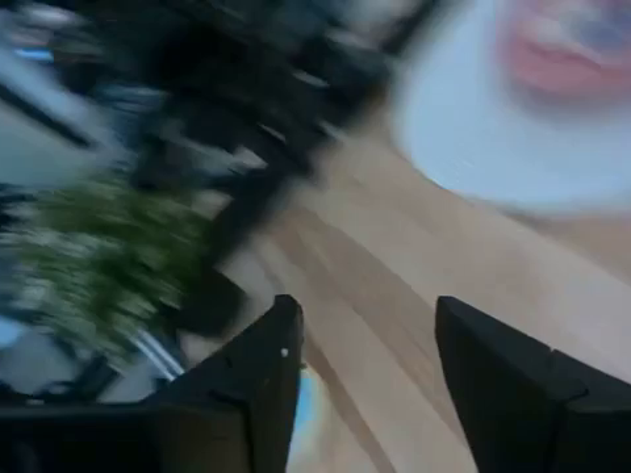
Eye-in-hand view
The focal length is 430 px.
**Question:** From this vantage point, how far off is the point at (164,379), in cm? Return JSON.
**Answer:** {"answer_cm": 48.2}

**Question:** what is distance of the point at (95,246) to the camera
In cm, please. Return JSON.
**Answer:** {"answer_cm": 32.3}

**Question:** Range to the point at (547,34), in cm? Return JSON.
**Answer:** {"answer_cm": 35.3}

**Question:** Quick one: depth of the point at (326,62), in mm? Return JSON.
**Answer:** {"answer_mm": 504}

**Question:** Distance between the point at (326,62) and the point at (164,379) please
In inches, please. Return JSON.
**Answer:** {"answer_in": 16.1}

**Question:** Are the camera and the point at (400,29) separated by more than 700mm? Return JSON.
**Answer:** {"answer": false}

